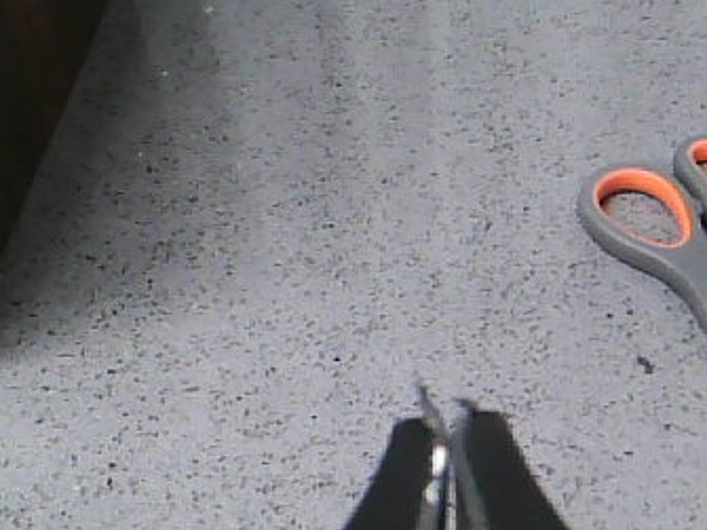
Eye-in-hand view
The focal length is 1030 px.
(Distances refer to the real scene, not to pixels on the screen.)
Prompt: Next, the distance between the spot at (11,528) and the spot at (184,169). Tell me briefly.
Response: Looks like 153 millimeters.

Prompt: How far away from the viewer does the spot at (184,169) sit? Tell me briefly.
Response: Roughly 411 millimeters.

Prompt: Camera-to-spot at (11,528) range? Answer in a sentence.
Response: The spot at (11,528) sits about 312 millimeters away.

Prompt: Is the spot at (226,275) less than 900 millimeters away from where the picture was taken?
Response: Yes

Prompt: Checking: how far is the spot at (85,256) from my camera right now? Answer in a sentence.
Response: It's 382 millimeters away.

